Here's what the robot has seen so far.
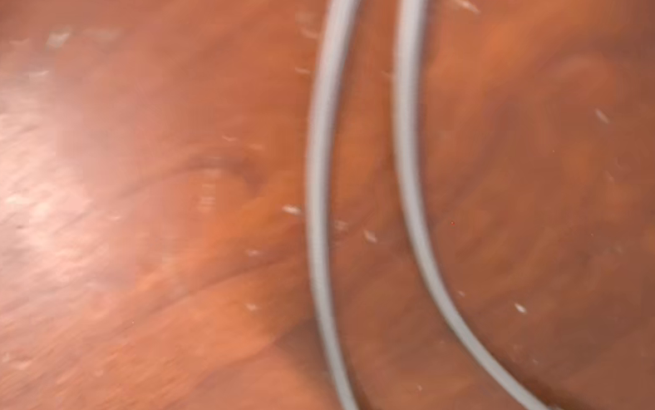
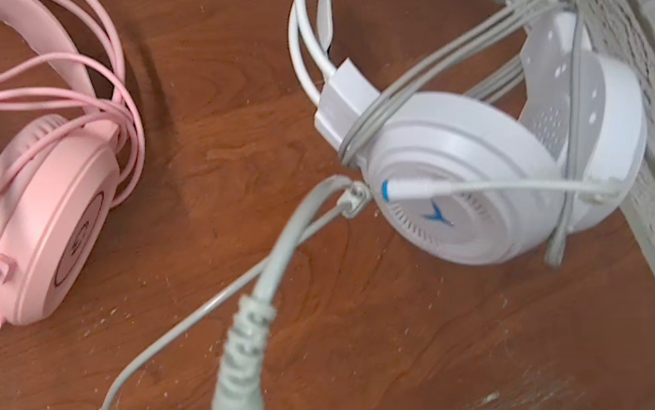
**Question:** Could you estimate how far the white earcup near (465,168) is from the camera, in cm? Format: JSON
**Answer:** {"estimate_cm": 27.3}

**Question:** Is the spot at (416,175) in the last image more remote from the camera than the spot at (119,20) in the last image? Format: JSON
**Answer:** {"estimate": false}

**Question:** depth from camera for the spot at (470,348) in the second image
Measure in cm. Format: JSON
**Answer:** {"estimate_cm": 44.1}

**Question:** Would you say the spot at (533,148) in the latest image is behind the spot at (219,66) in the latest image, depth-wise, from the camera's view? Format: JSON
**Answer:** {"estimate": false}

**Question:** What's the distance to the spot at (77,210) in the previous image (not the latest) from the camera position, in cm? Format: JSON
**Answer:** {"estimate_cm": 11.0}

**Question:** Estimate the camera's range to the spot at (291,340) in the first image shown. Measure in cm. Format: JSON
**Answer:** {"estimate_cm": 13.0}

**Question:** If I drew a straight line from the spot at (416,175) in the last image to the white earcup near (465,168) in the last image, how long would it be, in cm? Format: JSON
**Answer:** {"estimate_cm": 2.4}

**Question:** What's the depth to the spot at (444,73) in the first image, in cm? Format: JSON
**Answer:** {"estimate_cm": 11.2}

